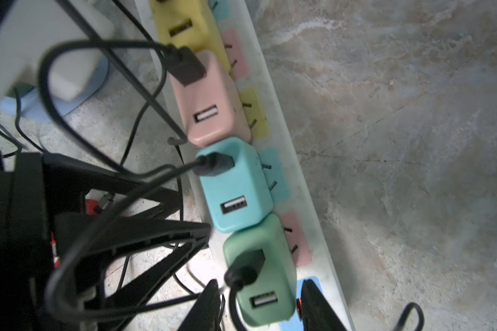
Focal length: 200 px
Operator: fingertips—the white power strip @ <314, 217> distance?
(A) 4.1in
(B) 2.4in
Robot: (B) 2.4in
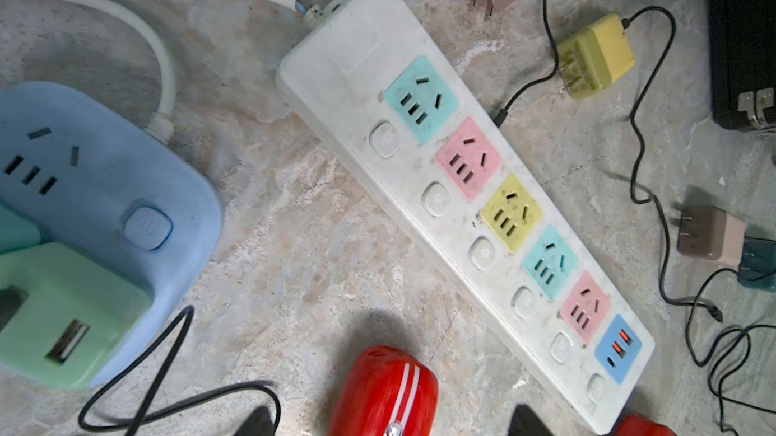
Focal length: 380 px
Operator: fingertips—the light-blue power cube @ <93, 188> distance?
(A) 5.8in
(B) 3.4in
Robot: (A) 5.8in
